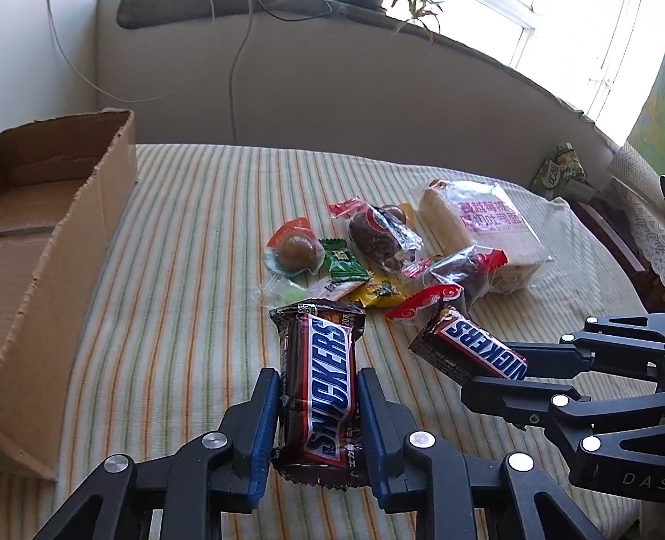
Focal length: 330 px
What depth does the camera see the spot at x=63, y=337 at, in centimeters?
11.2 cm
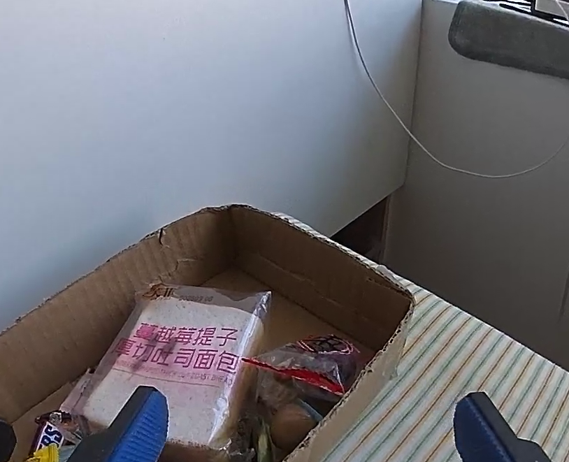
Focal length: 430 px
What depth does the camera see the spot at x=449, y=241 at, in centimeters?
67.3 cm
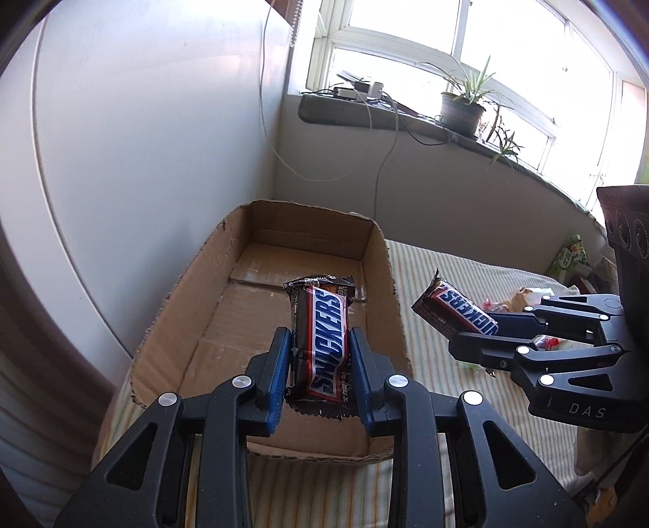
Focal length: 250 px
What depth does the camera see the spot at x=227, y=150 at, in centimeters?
34.1 cm
